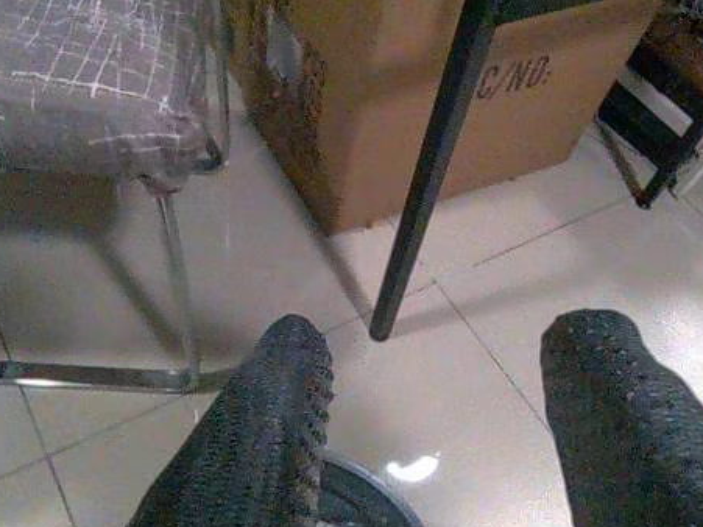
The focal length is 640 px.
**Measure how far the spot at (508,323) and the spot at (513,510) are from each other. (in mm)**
269mm.

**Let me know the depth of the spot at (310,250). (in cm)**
93.3cm.

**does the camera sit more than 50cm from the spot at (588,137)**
Yes.

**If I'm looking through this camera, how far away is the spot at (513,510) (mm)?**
756mm.

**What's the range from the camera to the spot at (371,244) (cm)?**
95.7cm.

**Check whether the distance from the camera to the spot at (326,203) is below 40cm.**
No.

